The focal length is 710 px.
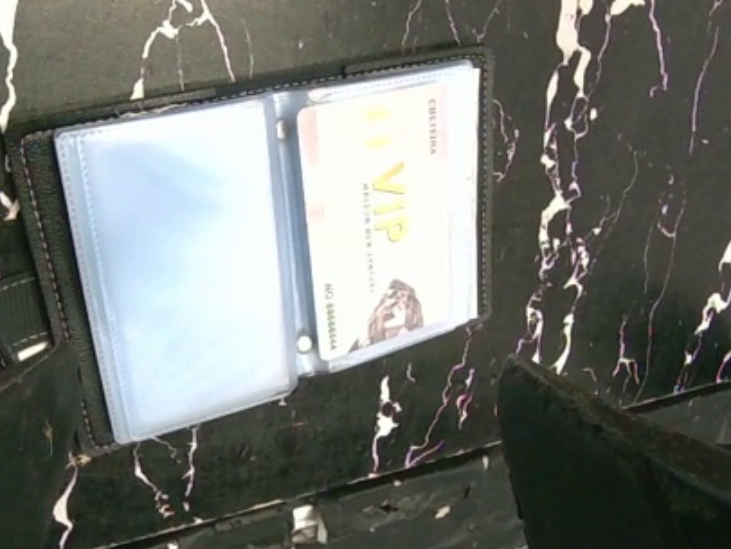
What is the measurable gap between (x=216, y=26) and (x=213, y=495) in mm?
156

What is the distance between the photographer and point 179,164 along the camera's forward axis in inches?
7.52

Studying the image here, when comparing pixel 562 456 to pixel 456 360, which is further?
pixel 456 360

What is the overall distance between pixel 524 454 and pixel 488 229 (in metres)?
0.144

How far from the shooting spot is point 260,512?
26.1 centimetres

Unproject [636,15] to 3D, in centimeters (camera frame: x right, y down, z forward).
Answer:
(10.5, -10.1, 28.6)

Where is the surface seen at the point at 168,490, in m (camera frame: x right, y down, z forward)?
(-0.067, 0.073, 0.233)

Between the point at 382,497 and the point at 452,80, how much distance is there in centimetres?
16.9

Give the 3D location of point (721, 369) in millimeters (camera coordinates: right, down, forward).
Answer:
(197, 53, 412)

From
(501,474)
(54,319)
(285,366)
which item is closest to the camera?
(54,319)

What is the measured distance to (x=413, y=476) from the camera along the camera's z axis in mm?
301

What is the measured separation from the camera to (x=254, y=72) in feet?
0.673

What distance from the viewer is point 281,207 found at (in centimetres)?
21.2

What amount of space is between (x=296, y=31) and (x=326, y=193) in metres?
0.049

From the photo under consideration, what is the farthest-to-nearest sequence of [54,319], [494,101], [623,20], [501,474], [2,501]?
[501,474] > [623,20] > [494,101] > [54,319] > [2,501]

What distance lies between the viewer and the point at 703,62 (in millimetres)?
319

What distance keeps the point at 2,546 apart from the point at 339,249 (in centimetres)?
14.0

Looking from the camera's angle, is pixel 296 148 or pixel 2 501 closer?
pixel 2 501

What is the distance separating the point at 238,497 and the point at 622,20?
23.2 centimetres

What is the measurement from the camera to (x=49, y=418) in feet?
0.419

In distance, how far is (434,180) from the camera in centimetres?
23.9

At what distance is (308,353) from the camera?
23.3 centimetres
